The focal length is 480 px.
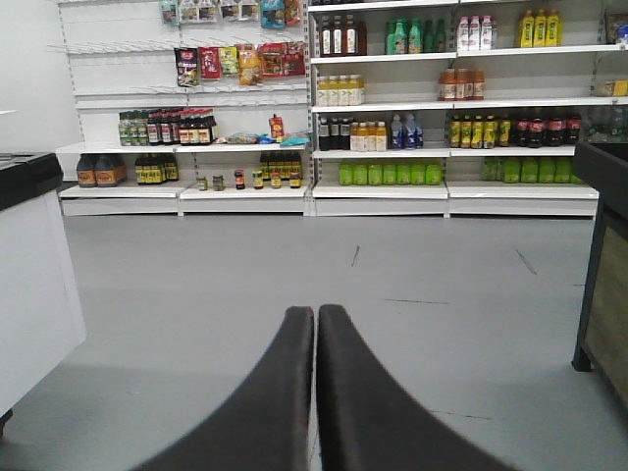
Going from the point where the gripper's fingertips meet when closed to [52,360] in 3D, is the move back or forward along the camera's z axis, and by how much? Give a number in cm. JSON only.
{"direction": "forward", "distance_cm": 106.7}

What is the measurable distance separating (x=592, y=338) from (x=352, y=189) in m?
1.929

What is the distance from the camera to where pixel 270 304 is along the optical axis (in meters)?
2.090

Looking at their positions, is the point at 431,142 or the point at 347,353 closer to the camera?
the point at 347,353

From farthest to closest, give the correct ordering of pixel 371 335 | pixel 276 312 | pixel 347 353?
1. pixel 276 312
2. pixel 371 335
3. pixel 347 353

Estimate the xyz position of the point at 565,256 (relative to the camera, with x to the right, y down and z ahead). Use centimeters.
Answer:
(126.8, 17.5, 246.0)

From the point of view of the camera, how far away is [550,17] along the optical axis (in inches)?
109.43

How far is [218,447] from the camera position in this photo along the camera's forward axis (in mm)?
62

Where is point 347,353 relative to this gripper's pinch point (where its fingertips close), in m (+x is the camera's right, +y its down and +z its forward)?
(0.006, -0.005, -0.028)

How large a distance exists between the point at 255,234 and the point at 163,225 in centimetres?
67.0

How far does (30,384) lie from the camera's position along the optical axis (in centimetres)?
112.0

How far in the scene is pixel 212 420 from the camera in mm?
69

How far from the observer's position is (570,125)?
9.848 ft

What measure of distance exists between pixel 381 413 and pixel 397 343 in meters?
1.779

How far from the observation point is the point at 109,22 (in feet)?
11.055

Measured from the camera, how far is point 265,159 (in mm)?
3455

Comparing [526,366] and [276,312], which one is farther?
[276,312]

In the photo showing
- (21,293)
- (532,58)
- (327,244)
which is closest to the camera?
(21,293)

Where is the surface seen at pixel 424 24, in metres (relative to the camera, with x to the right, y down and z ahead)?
(0.701, -1.251, 3.082)

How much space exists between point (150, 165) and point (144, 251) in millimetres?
991

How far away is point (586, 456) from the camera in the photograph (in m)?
1.265

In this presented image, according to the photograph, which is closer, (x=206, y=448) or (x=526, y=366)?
(x=206, y=448)

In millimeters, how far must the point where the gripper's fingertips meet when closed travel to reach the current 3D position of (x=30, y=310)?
1198

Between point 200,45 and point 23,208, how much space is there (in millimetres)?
2544

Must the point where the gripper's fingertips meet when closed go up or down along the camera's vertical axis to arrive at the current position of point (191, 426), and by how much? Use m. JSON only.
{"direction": "down", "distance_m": 0.563}

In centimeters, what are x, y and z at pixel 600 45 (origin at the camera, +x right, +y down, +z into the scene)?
(161.2, -99.4, 275.0)

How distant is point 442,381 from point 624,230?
2.284 feet
